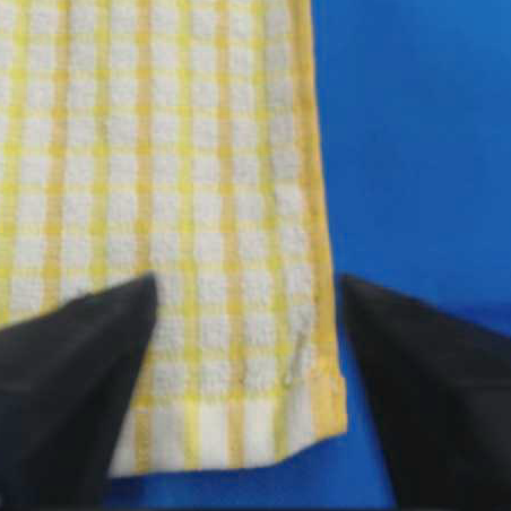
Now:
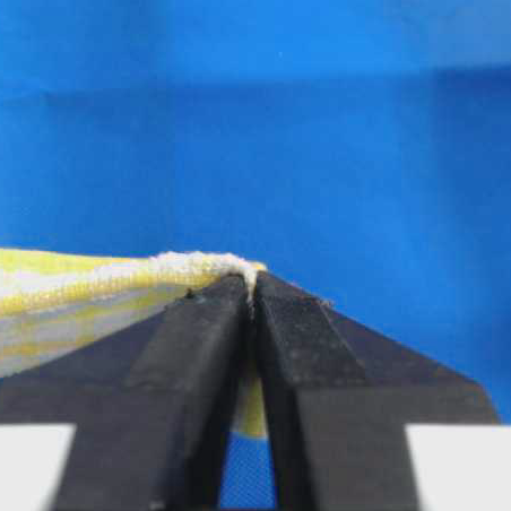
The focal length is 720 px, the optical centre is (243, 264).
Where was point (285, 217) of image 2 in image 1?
out of view
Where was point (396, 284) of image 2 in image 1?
out of view
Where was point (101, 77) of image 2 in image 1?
out of view
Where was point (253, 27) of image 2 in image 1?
out of view
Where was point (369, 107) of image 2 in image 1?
out of view
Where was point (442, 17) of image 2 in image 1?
out of view
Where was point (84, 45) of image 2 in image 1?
out of view
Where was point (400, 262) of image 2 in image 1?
out of view
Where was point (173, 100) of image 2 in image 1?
out of view
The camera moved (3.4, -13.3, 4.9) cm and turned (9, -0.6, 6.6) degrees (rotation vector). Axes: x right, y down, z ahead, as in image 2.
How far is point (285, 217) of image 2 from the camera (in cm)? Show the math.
Same point in image 1: out of view, so can't triangulate
Depth: about 27.7 cm
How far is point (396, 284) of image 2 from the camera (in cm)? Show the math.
Same point in image 1: out of view, so can't triangulate
Depth: about 27.0 cm
